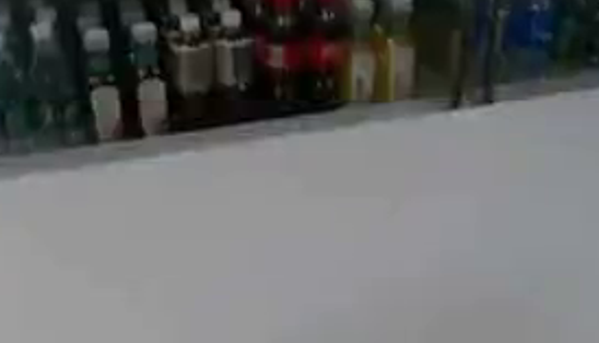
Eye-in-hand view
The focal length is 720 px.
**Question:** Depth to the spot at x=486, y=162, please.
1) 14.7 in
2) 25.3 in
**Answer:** 1)

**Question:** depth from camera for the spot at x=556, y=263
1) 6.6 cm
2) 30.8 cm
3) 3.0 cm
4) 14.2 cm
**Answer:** 2)

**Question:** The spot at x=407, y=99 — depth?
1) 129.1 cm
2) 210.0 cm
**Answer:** 1)

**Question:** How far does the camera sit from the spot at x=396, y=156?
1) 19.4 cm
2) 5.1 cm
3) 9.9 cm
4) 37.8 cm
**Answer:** 4)

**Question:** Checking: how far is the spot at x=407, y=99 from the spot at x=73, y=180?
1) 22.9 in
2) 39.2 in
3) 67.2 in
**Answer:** 2)

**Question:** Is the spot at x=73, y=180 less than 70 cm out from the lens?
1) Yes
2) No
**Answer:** 1)

